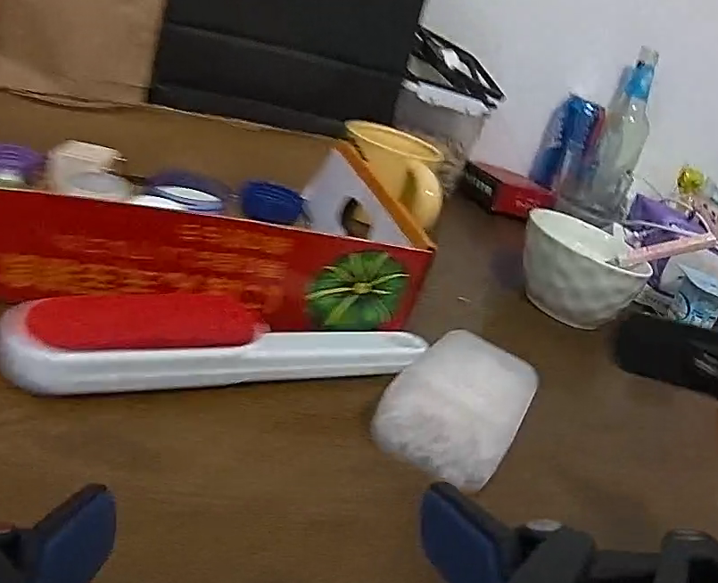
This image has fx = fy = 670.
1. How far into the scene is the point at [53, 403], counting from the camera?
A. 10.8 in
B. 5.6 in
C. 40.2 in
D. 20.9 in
A. 10.8 in
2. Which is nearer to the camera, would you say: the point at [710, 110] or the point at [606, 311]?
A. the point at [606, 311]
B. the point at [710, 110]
A. the point at [606, 311]
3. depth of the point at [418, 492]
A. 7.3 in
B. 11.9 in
B. 11.9 in
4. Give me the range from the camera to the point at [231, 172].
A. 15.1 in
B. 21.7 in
B. 21.7 in
